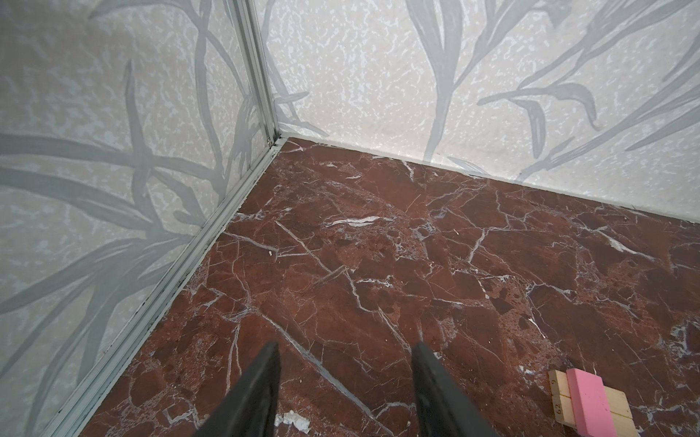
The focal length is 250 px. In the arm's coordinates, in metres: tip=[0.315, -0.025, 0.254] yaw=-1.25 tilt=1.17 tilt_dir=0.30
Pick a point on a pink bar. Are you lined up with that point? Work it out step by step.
Pink bar: at (589, 399)
Where the gripper would land if lowered straight down: (336, 414)
Offset right in the image ≈ 0.280 m
Offset up in the image ≈ 0.007 m
Image right, in the arm's axes = (cos(yaw), sin(yaw)) = (cos(-1.25), sin(-1.25)) = (0.315, -0.949)
Image up, in the arm's axes = (-sin(yaw), cos(yaw)) = (0.949, 0.315)
Move = offset right · image right + offset up · image up = 0.280 · (0.315, -0.949) + 0.007 · (0.949, 0.315) = (0.095, -0.264) m
Target = tip + move = (0.315, -0.025) + (0.095, -0.264) = (0.410, -0.289) m
Distance to move = √(0.095² + (-0.264)²) = 0.281 m
Lined up (within 0.02 m)? 0.281 ≥ 0.02, so no
